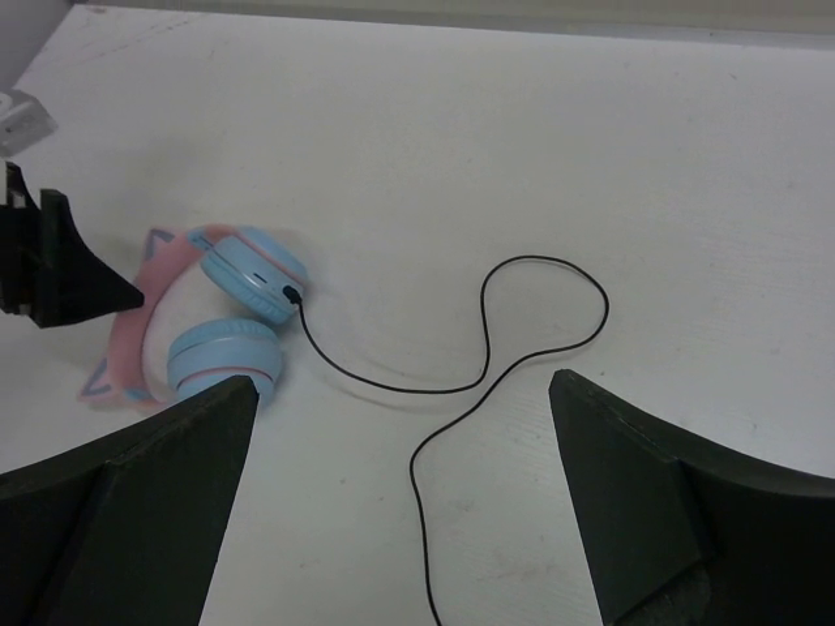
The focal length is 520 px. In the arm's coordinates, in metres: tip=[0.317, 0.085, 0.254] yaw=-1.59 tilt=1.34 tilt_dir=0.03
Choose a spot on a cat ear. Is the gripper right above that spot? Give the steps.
Cat ear: pixel (97, 390)
Where the gripper would land: (490, 492)
Gap right in the image ≈ -0.325 m
Gap up in the image ≈ 0.091 m
Image right, in the arm's axes = (cos(yaw), sin(yaw)) = (cos(-1.59), sin(-1.59)) = (-0.019, -1.000)
Image up, in the arm's axes = (-sin(yaw), cos(yaw)) = (1.000, -0.019)
Move = gap right · image right + gap up · image up = -0.325 · (-0.019, -1.000) + 0.091 · (1.000, -0.019) = (0.097, 0.323) m
Target = tip + move = (0.317, 0.085) + (0.097, 0.323) = (0.414, 0.408) m
Length of the move = √(0.097² + 0.323²) = 0.337 m
Lined up (within 0.02 m)? 0.337 ≥ 0.02, so no
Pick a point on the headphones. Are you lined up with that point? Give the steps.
Headphones: pixel (242, 260)
Where the gripper would land: (490, 492)
Gap right in the image ≈ -0.161 m
Gap up in the image ≈ 0.158 m
Image right, in the arm's axes = (cos(yaw), sin(yaw)) = (cos(-1.59), sin(-1.59)) = (-0.019, -1.000)
Image up, in the arm's axes = (-sin(yaw), cos(yaw)) = (1.000, -0.019)
Move = gap right · image right + gap up · image up = -0.161 · (-0.019, -1.000) + 0.158 · (1.000, -0.019) = (0.161, 0.158) m
Target = tip + move = (0.317, 0.085) + (0.161, 0.158) = (0.478, 0.243) m
Length of the move = √(0.161² + 0.158²) = 0.226 m
Lined up (within 0.02 m)? 0.226 ≥ 0.02, so no
